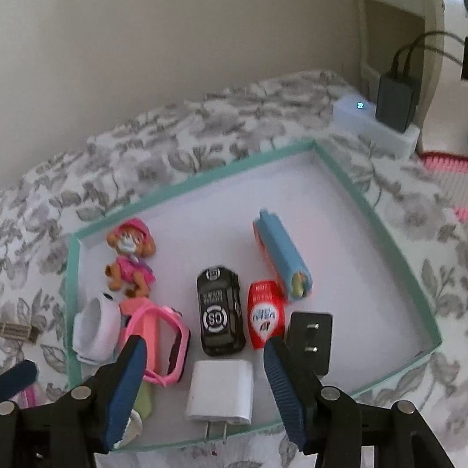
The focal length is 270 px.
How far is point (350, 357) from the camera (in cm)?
17.3
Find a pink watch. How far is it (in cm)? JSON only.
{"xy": [161, 345], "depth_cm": 21.9}
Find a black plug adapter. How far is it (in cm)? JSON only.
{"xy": [312, 338], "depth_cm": 14.4}
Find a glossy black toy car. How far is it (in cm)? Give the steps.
Position in the image: (220, 312)
Opposite edges: (199, 313), (242, 308)
Apparent span = √((242 − 199)² + (313 − 308)²) = 43 px
True span ≈ 3.3 cm
Distance = focal length × true span ÷ apparent span = 270 × 3.3 ÷ 43 = 20.7 cm
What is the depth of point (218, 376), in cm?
16.9
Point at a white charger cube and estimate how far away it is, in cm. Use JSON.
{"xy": [221, 393], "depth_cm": 16.0}
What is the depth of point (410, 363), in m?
0.151
